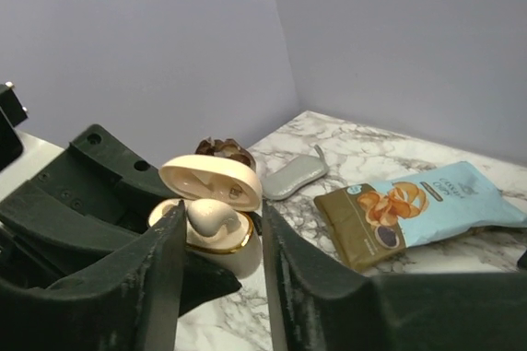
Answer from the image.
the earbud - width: 19 millimeters
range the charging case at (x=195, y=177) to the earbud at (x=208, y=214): 25 millimeters
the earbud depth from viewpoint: 144 millimeters
